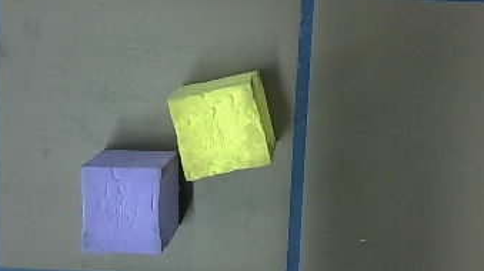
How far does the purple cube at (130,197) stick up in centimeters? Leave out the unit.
5.9

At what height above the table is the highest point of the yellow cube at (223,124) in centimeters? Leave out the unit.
5.9

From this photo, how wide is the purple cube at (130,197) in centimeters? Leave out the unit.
6.9

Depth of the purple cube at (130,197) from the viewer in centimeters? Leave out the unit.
45.9

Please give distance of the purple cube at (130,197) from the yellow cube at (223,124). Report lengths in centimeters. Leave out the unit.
8.3

